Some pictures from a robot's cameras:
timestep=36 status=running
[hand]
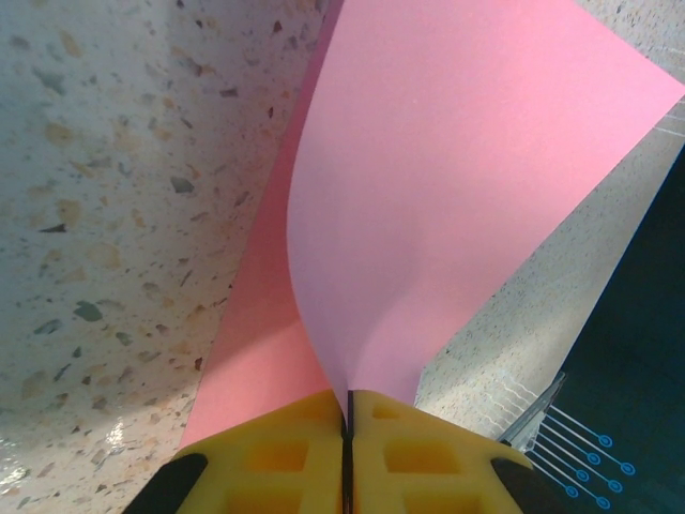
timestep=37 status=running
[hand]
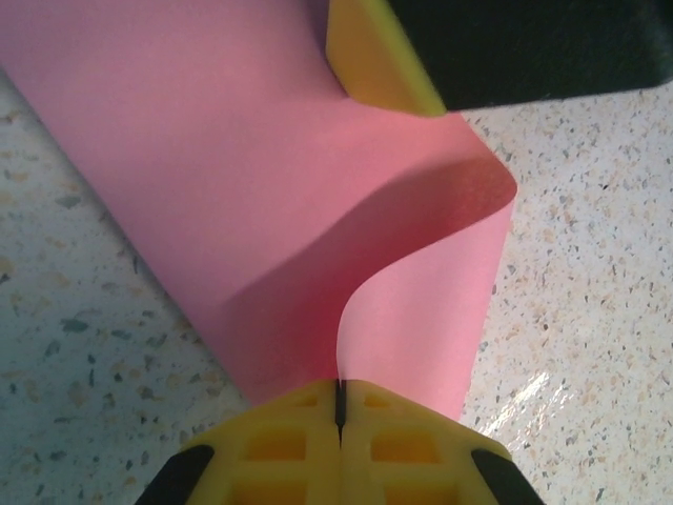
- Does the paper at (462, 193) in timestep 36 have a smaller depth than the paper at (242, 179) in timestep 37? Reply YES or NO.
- NO
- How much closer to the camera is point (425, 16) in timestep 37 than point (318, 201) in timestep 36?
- 2.6 centimeters
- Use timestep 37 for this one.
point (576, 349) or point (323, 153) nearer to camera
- point (323, 153)
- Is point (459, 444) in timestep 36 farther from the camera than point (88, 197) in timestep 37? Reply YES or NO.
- NO
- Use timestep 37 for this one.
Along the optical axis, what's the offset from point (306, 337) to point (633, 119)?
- 5.0 centimeters
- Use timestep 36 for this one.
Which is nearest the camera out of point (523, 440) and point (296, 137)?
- point (296, 137)
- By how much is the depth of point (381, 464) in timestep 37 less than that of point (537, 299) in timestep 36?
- 23.4 centimeters
